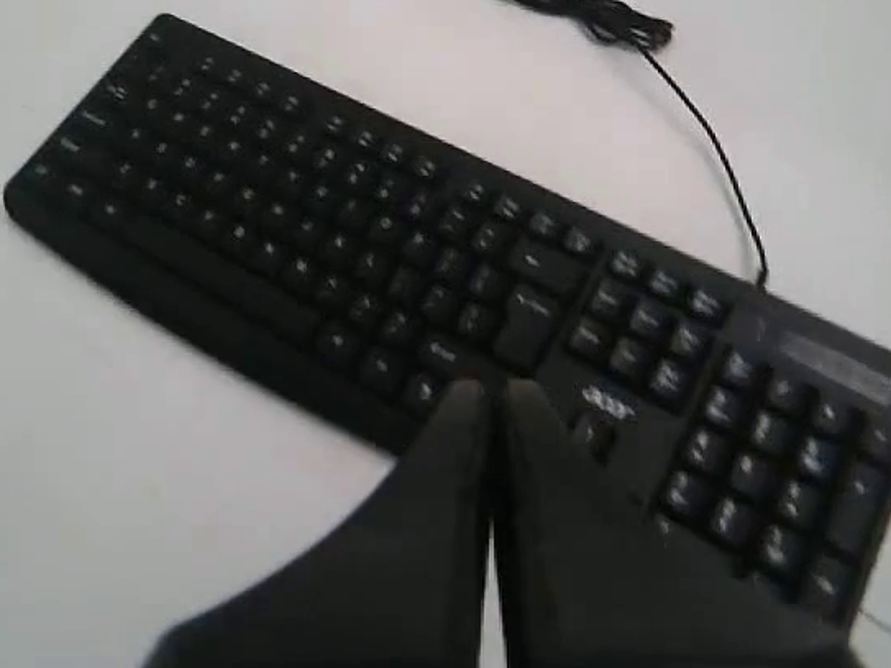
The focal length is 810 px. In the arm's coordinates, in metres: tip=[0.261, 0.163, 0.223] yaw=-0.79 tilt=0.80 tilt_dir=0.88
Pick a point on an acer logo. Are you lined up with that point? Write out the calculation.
Acer logo: at (607, 406)
Spot straight below the gripper: (526, 585)
Error right in the picture: about 0.036 m
Error up in the picture: about 0.069 m
Picture right, in the arm's axes = (cos(yaw), sin(yaw)) = (cos(-0.79), sin(-0.79)) = (0.704, -0.710)
Picture up, in the arm's axes = (-sin(yaw), cos(yaw)) = (0.710, 0.704)
Move = error right * picture right + error up * picture up = 0.036 * (0.704, -0.710) + 0.069 * (0.710, 0.704) = (0.074, 0.023) m
Goal = tip + move = (0.261, 0.163) + (0.074, 0.023) = (0.335, 0.186) m
Distance to move = sqrt(0.074^2 + 0.023^2) = 0.077 m
Lined up (within 0.02 m)? 0.077 >= 0.02, so no
